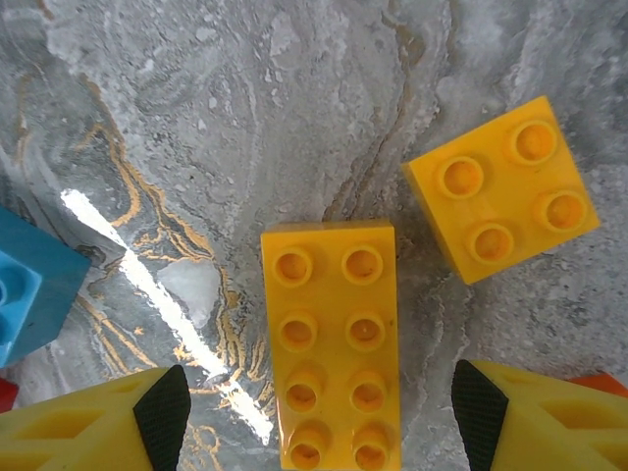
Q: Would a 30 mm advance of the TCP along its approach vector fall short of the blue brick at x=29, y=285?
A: no
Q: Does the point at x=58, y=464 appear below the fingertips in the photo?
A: yes
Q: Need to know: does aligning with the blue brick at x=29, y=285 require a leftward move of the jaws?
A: yes
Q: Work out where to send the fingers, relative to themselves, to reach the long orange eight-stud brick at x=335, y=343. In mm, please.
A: 4 mm to the right, 8 mm up and 4 mm forward
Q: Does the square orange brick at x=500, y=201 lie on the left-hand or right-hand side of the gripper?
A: right
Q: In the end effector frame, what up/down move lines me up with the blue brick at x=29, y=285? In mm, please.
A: 18 mm up
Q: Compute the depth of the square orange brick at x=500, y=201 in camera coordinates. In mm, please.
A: 85 mm
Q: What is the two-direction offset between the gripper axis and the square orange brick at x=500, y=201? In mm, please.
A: 40 mm to the right and 43 mm up
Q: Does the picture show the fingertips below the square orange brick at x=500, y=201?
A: yes
